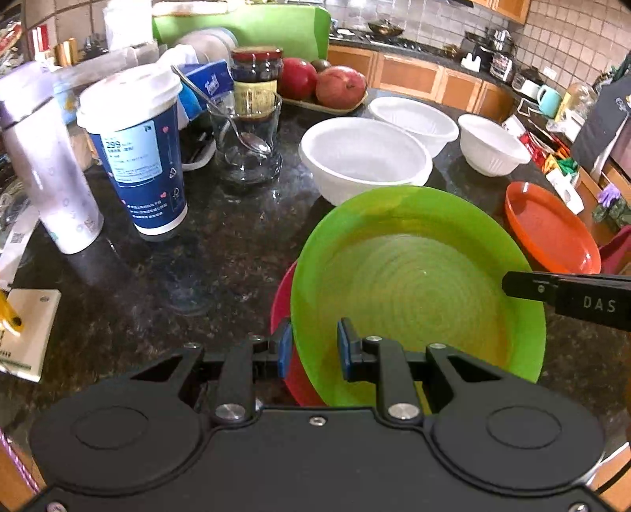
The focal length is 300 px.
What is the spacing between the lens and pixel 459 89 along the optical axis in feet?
7.018

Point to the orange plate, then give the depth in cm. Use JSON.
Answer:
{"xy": [552, 236], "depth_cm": 33.3}

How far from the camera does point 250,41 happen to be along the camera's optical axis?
1.668 ft

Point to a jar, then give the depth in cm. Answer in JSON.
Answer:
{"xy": [256, 67], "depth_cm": 30.9}

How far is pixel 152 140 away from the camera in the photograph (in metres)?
0.196

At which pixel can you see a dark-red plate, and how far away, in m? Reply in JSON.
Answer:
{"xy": [281, 307], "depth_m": 0.210}

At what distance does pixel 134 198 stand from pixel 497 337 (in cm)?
32.1

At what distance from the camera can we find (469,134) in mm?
351

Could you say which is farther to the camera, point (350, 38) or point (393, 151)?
point (350, 38)

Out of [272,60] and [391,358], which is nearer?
[391,358]

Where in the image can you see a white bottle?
(51, 177)

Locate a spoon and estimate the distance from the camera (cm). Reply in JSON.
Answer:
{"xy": [248, 143], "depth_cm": 30.8}

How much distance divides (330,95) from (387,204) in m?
0.310

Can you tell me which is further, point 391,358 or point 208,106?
point 208,106

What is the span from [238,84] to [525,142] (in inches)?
90.19

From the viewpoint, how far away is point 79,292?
21.1 cm

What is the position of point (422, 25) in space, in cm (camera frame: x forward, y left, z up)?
(212.8, -104.4, 232.5)

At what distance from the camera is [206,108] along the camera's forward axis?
0.295m

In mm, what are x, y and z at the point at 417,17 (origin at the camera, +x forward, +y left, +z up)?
(2070, -977, 2372)

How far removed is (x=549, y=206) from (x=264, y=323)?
0.467 meters

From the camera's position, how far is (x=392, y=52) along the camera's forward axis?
1969 millimetres

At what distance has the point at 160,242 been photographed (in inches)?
10.23

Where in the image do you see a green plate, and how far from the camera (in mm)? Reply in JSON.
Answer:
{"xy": [414, 284], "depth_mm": 197}
